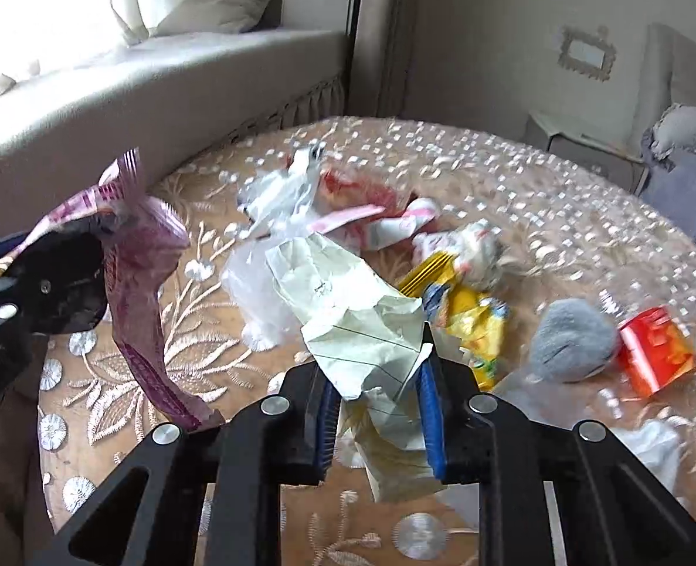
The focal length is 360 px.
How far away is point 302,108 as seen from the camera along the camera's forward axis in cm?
74.3

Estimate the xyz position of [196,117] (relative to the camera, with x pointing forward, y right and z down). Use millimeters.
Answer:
(403, -201, -208)

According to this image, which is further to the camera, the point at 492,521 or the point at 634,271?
the point at 634,271

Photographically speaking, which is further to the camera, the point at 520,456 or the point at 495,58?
the point at 495,58

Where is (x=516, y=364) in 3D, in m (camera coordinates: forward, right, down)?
(0.210, 0.107, 0.054)

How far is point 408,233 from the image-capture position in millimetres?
266

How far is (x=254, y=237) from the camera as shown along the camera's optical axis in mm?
281

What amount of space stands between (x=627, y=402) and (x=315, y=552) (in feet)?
0.699

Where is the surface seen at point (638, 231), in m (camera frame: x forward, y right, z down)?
(0.359, 0.382, -0.059)

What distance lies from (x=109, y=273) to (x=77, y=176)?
228mm

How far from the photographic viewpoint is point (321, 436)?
75mm

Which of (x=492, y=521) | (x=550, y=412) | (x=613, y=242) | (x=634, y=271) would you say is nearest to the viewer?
(x=492, y=521)

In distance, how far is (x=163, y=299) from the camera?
0.231m

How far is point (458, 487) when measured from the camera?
0.152 metres

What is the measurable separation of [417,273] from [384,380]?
128 millimetres

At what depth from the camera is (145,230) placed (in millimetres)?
117

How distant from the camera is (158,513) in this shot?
0.154ft

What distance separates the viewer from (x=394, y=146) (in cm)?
46.0

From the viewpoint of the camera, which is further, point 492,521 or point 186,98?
point 186,98

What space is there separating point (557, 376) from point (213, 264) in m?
0.251

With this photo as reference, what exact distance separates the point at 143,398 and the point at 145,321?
3.46 inches

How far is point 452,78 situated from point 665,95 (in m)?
0.984

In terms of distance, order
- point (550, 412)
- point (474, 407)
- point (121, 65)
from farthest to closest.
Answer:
point (121, 65), point (550, 412), point (474, 407)
